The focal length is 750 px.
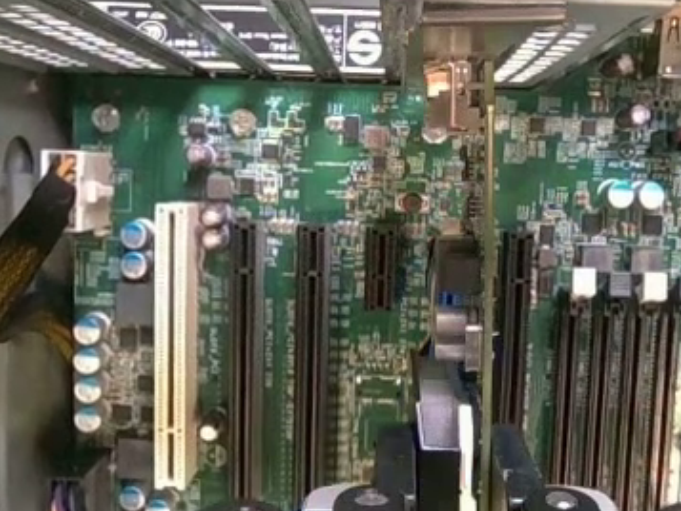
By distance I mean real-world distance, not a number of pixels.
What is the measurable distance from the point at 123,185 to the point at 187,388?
6.5cm

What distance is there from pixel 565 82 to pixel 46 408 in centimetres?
18.8

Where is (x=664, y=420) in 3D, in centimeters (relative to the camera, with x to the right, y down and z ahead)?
(10.1, 5.1, 22.6)

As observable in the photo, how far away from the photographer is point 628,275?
209 millimetres

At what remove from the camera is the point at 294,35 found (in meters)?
0.166

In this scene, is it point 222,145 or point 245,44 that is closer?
point 245,44

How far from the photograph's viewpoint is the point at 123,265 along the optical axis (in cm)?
23.0

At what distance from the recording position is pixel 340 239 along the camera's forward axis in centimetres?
23.3

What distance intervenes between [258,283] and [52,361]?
0.231 feet

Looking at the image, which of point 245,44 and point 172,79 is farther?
point 172,79

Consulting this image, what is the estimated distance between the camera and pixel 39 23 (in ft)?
0.507

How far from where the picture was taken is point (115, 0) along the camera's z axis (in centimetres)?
13.6

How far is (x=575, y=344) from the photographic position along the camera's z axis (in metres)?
0.225

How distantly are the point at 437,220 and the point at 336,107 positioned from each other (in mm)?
46

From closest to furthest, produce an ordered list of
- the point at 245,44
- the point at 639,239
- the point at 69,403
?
the point at 245,44 < the point at 639,239 < the point at 69,403

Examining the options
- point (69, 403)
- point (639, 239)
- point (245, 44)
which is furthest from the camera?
point (69, 403)

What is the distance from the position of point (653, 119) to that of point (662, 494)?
0.385ft

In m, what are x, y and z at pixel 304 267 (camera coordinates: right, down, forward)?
(-0.011, 0.004, 0.227)

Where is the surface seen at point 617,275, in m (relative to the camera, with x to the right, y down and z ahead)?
(0.079, 0.006, 0.210)

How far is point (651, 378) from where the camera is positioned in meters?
0.228

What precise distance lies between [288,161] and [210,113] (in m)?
0.028

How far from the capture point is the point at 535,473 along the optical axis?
127 mm
